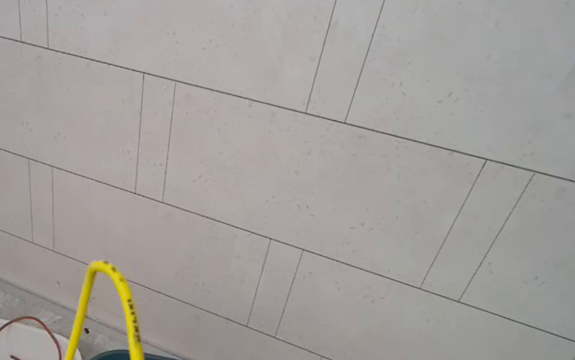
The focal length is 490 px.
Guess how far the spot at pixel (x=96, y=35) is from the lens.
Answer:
Approx. 535 mm
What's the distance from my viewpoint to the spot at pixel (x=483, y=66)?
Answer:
Approx. 481 mm
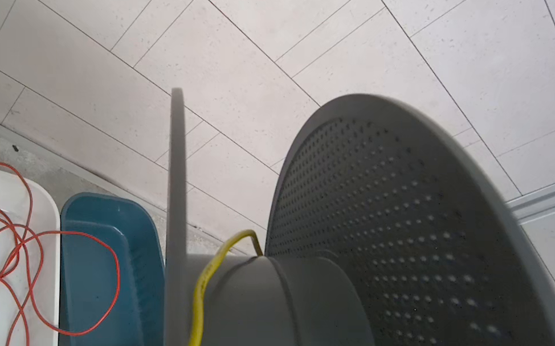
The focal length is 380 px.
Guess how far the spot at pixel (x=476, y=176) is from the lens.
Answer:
Approx. 105 mm
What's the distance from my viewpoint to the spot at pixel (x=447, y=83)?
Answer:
Approx. 618 mm
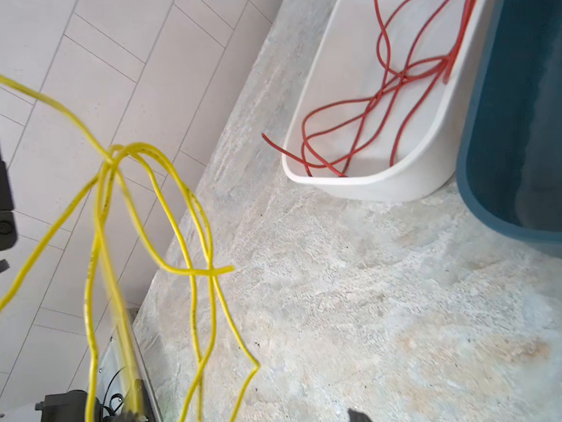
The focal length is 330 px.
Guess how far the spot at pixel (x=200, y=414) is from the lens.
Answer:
Approx. 384 mm
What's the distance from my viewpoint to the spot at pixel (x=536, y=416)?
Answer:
Approx. 197 mm
